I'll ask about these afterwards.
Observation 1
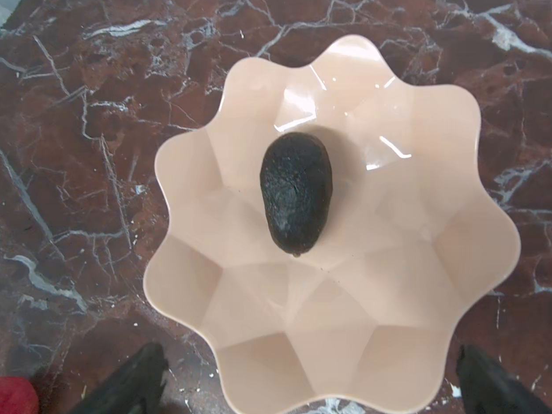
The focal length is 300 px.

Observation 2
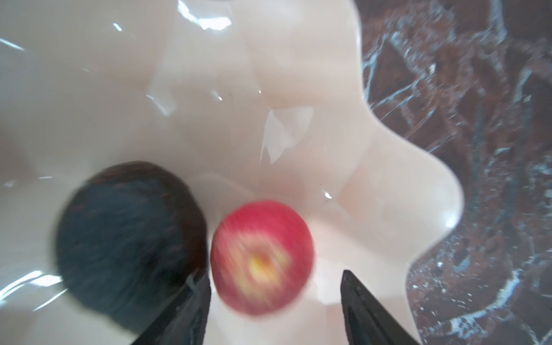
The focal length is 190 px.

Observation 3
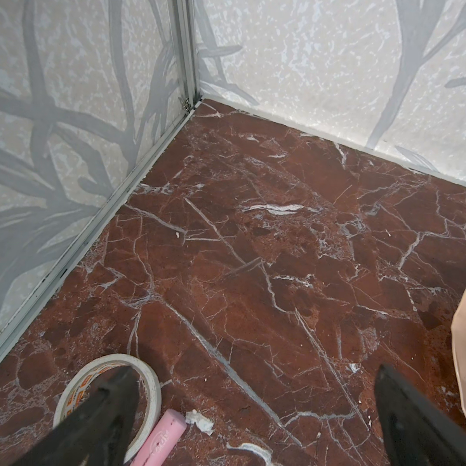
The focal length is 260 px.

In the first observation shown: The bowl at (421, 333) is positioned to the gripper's right.
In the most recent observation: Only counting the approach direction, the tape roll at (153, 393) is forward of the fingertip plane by 0.105 m.
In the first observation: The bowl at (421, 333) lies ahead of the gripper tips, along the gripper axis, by 0.065 m.
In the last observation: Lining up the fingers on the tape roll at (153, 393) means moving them 0.099 m left and 0.164 m down.
